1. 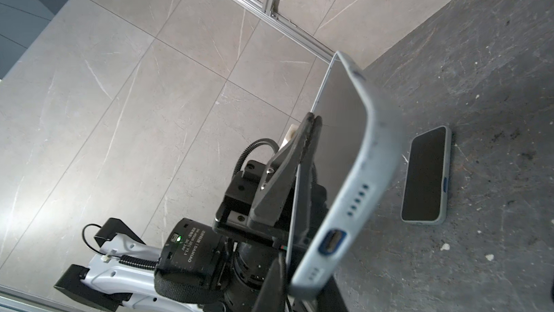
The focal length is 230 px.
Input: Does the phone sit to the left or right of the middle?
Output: right
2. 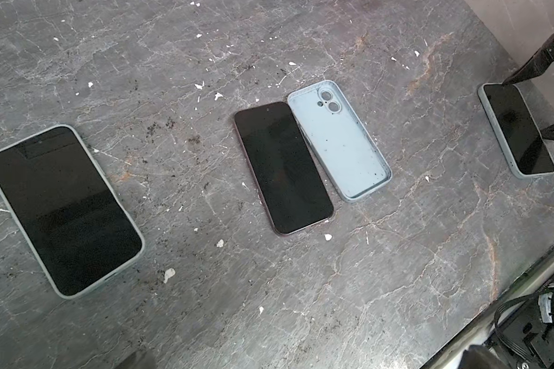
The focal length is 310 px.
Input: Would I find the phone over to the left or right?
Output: left
